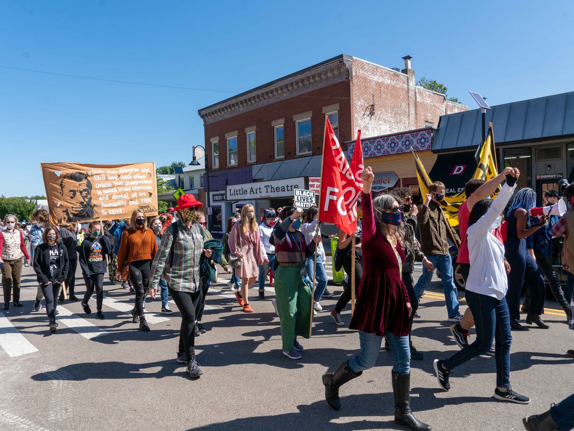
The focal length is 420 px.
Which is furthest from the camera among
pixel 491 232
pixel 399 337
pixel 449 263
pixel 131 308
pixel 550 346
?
pixel 131 308

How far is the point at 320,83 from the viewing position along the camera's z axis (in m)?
22.1

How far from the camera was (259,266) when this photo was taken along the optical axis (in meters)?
8.96

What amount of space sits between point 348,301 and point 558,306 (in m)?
3.69

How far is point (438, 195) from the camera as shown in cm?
585

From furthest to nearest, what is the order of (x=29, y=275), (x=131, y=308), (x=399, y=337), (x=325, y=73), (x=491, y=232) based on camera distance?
(x=325, y=73), (x=29, y=275), (x=131, y=308), (x=491, y=232), (x=399, y=337)

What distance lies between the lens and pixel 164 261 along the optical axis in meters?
4.89

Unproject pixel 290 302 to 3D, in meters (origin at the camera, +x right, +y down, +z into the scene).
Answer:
(0.04, 1.06, 5.07)

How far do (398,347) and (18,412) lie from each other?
357 centimetres

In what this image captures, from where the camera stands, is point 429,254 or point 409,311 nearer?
point 409,311

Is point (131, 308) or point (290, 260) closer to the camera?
point (290, 260)

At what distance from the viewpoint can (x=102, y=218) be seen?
30.5ft

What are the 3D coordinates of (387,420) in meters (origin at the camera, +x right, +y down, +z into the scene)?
(0.83, 1.69, 3.41)

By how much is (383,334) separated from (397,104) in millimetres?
21634

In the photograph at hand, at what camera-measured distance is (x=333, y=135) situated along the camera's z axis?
198 inches

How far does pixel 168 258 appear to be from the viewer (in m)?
4.92

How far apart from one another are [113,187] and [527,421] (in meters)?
8.92

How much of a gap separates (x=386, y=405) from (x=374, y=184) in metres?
17.3

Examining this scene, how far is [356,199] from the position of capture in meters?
4.57

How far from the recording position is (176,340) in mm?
6089

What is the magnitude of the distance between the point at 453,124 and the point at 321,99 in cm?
720

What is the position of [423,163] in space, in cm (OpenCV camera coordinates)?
(613, -231, 1851)

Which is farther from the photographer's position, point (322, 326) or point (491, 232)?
point (322, 326)
